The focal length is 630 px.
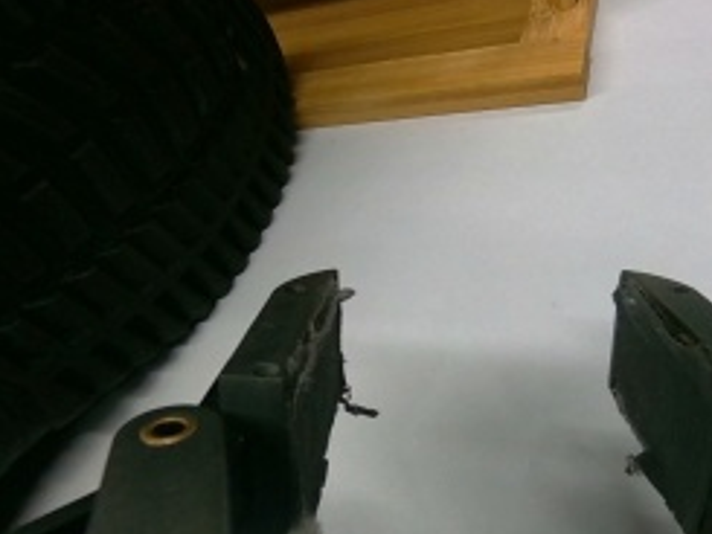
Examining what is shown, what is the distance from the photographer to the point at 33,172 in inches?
5.63

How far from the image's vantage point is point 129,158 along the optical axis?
6.21 inches

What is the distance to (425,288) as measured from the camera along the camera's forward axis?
0.16 meters

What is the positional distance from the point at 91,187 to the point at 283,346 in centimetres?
9.4

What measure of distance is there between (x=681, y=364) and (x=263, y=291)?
124 mm

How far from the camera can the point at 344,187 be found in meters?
0.19

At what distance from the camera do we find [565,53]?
0.587ft

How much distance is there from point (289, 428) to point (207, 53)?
0.14 meters

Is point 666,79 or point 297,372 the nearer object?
point 297,372

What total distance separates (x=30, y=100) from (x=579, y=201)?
12.7cm

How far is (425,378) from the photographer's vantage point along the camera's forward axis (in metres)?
0.14

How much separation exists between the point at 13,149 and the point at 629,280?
0.411 feet

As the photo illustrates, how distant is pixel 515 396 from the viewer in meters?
0.13

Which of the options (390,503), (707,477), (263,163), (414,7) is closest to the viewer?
(707,477)

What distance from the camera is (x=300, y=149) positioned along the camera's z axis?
0.22 meters

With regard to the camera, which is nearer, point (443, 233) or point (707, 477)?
point (707, 477)

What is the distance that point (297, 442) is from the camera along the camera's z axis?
0.07 m

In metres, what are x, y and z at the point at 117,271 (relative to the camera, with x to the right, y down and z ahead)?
(-0.056, 0.001, 0.157)

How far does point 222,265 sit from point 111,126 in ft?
0.15

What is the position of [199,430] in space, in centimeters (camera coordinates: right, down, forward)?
(-1.6, 1.7, 6.9)

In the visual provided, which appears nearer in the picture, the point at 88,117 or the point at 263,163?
the point at 88,117

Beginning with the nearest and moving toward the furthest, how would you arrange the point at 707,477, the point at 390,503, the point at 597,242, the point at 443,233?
the point at 707,477, the point at 390,503, the point at 597,242, the point at 443,233

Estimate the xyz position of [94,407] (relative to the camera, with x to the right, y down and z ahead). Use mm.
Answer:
(-68, 37, 172)
